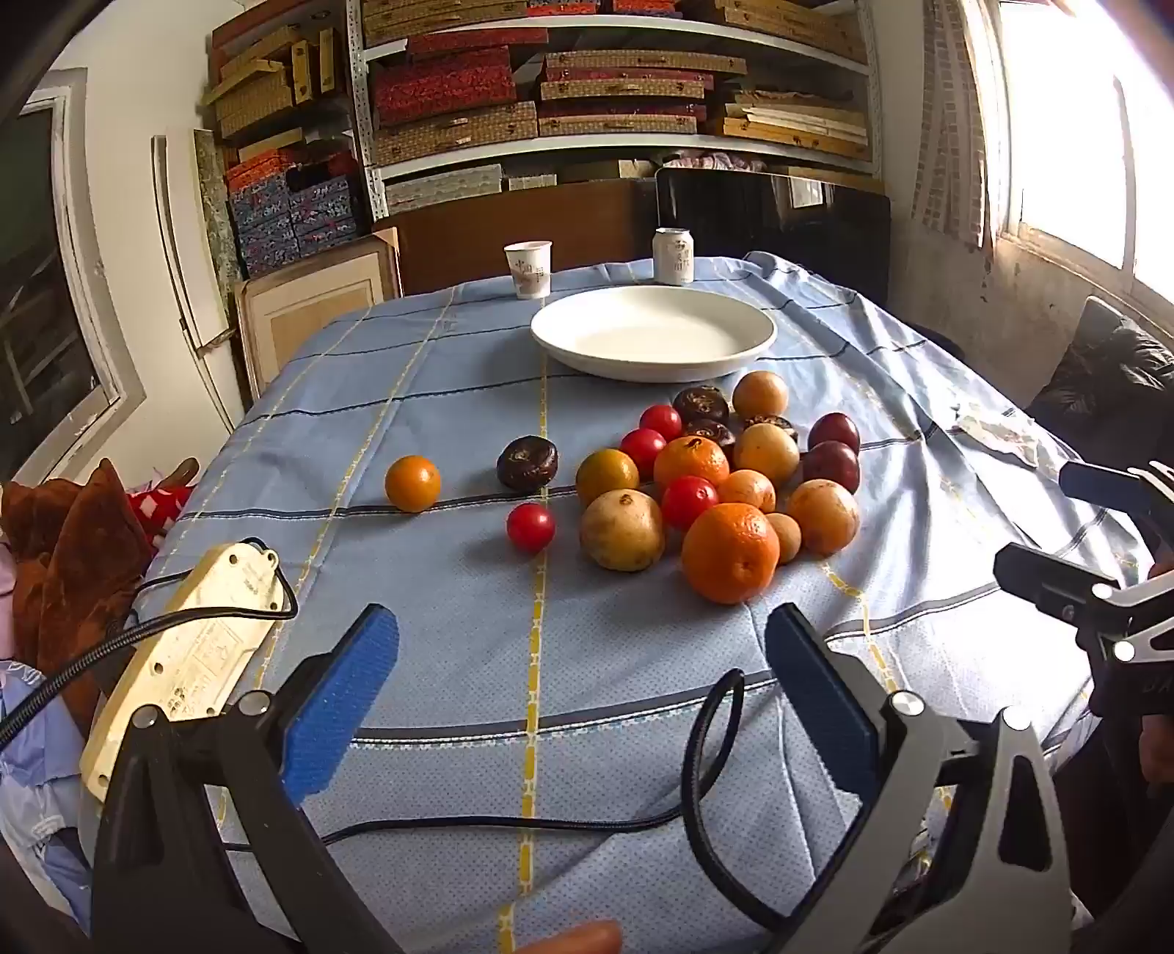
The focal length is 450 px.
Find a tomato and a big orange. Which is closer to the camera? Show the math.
Tomato: at (527, 525), depth ≈ 24.3 cm
Big orange: at (731, 544), depth ≈ 18.9 cm
Depths: 18.9 < 24.3
Answer: big orange
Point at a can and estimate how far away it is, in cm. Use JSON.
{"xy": [670, 243], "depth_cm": 61.7}
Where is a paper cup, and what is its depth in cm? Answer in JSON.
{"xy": [527, 260], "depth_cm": 61.0}
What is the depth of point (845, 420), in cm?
27.6
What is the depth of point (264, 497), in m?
0.312
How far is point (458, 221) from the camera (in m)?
1.252
